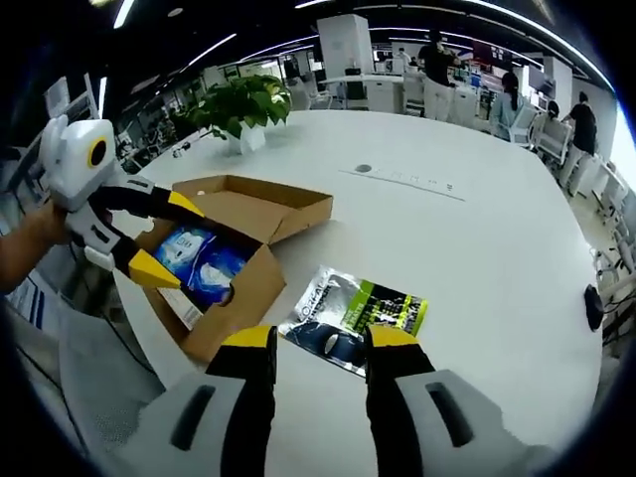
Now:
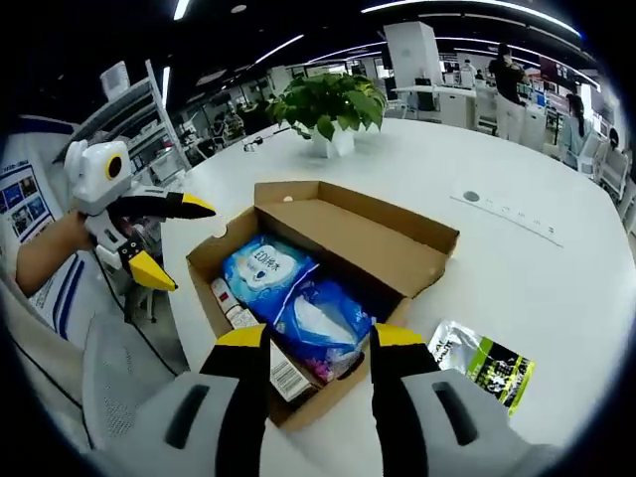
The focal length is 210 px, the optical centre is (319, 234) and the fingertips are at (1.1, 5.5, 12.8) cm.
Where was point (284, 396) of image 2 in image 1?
[189, 328]
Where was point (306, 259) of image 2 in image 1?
[208, 235]
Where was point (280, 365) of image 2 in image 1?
[189, 309]
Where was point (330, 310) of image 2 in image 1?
[224, 268]
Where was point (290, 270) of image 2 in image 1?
[198, 245]
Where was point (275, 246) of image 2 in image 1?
[191, 232]
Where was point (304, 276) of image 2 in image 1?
[205, 246]
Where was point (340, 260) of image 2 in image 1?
[226, 229]
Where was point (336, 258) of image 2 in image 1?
[227, 229]
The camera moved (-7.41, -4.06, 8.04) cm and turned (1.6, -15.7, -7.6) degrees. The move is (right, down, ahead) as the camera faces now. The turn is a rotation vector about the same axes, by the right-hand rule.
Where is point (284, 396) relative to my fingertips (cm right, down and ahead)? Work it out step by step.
Match in image 1: (189, 328)
Lens distortion: too large to triangulate
Estimated depth ≈ 14.0 cm
Right of the camera ≈ -3.0 cm
Down from the camera ≈ 13.9 cm
From the fingertips = (right, down, depth) - fingertips = (-3.0, 13.9, 14.0) - (1.1, 5.5, 12.8) = (-4.1, 8.4, 1.2) cm
Is that point where the fingertips would close? no
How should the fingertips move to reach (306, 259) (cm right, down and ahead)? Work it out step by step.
Match in image 1: (208, 235)
Lens distortion: too large to triangulate
Estimated depth ≈ 26.7 cm
Right of the camera = (x - centre x) · depth / focal length = (306 - 319) · 26.7 / 210 = -1.7 cm
Down from the camera = (y - centre y) · depth / focal length = (259 - 234) · 26.7 / 210 = 3.2 cm
From the fingertips = (right, down, depth) - fingertips = (-1.7, 3.2, 26.7) - (1.1, 5.5, 12.8) = (-2.8, -2.3, 13.9) cm
Is that point where the fingertips would close? no
